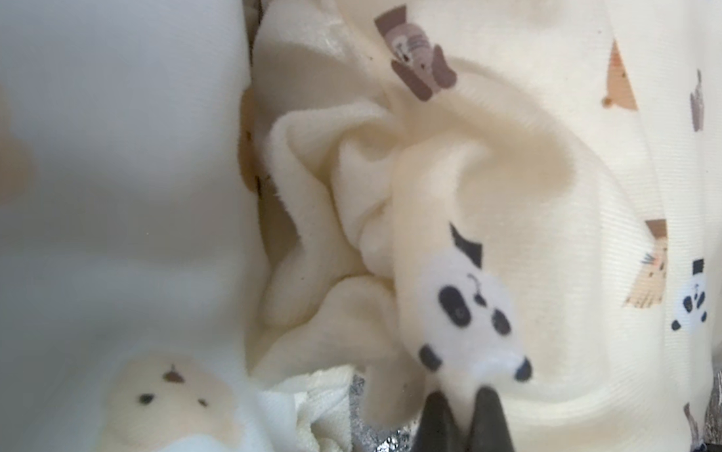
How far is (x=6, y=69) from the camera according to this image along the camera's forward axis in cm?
9.6

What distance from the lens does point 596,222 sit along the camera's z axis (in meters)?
0.098

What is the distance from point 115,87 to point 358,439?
0.191 m

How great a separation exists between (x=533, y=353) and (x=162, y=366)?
94mm

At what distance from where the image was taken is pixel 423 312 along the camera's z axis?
0.087 metres

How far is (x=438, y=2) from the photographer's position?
110 millimetres

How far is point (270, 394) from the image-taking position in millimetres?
157

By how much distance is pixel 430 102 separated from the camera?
11.0cm

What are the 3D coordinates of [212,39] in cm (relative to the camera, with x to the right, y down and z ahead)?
(-3.8, -4.7, 12.5)

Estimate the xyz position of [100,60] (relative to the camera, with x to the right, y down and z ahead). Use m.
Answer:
(-0.053, -0.034, 0.104)

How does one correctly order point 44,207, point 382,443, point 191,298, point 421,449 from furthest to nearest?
point 382,443, point 191,298, point 44,207, point 421,449

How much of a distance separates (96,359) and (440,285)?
8.4 centimetres

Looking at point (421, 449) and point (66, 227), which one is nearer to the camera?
point (421, 449)

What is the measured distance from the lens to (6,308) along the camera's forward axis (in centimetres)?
10.9

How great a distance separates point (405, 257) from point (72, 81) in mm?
75

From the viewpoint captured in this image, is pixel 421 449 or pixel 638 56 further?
pixel 638 56

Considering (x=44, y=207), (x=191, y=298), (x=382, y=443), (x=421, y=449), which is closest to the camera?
(x=421, y=449)

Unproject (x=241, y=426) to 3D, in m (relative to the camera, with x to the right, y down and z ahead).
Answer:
(-0.032, 0.053, 0.146)

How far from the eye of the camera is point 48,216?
10.6 cm

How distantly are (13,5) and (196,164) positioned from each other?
0.043m

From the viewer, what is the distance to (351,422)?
239 mm
